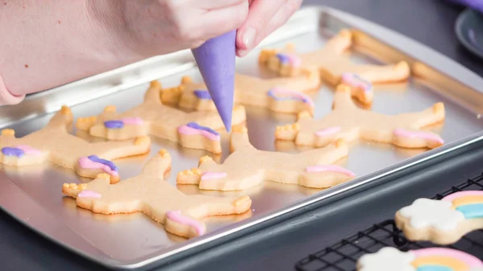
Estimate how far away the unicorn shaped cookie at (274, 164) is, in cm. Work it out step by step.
Edges: (176, 179), (353, 174)
True size ≈ 9.6 cm
Apparent size = √((353 − 176)² + (179 − 174)²) = 177 px
Focal length ≈ 1310 px
Depth = focal length × true size ÷ apparent size = 1310 × 9.6 ÷ 177 = 71.1 cm
